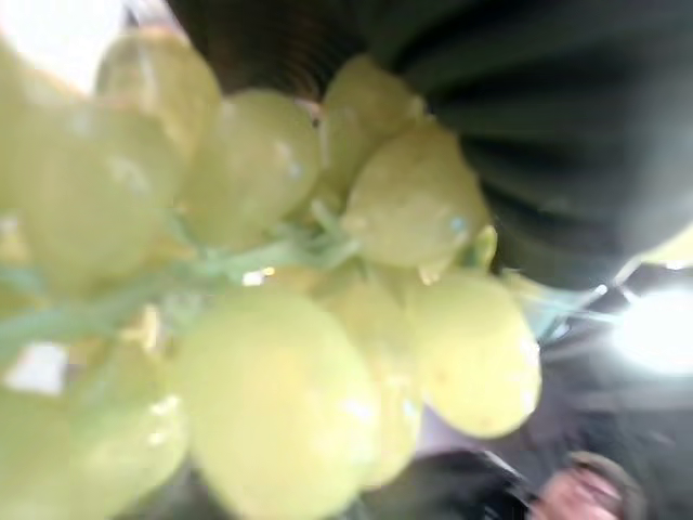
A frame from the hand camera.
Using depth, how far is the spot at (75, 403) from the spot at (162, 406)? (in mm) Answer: 17 millimeters
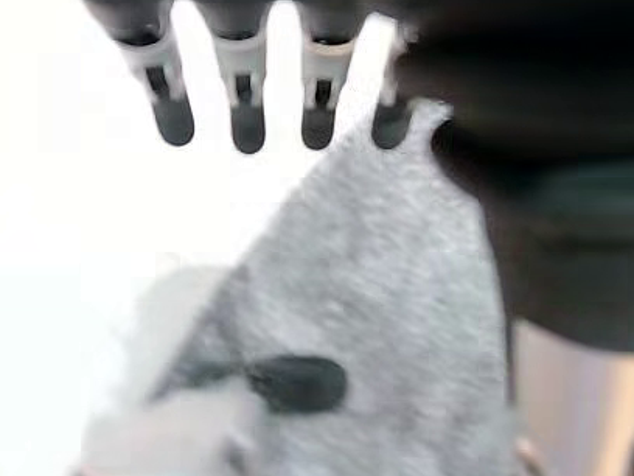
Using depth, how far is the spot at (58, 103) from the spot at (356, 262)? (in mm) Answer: 468 millimeters
